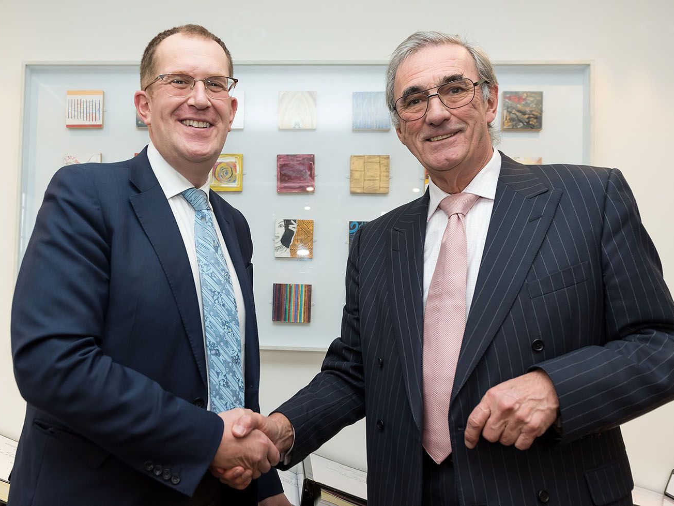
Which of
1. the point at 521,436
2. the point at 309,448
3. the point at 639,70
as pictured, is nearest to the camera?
the point at 521,436

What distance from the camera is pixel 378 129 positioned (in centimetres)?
244

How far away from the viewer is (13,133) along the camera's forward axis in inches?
101

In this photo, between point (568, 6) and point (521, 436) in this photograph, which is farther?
point (568, 6)

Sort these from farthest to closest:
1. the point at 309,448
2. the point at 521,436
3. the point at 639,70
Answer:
the point at 639,70
the point at 309,448
the point at 521,436

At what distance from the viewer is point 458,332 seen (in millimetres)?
1338

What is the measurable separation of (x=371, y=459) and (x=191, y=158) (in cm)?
98

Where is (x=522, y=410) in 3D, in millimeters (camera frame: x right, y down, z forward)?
(398, 336, 1131)

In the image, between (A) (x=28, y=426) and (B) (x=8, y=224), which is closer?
(A) (x=28, y=426)

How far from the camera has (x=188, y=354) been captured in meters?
1.28

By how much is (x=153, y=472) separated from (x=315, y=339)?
1335 mm

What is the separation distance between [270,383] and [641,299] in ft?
5.52

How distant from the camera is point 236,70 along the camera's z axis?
2.48 m

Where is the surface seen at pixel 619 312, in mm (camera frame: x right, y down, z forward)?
(675, 143, 1263)

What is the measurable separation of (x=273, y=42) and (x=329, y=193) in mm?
773

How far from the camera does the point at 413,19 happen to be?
2.47 metres

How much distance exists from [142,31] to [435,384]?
2199 millimetres

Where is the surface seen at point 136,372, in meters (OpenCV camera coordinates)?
(-0.44, 0.26, 1.16)

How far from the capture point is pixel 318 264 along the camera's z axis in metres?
2.45

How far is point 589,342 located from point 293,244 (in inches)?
56.8

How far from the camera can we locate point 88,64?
8.22 ft

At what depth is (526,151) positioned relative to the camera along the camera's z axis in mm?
2407

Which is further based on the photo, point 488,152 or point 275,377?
point 275,377
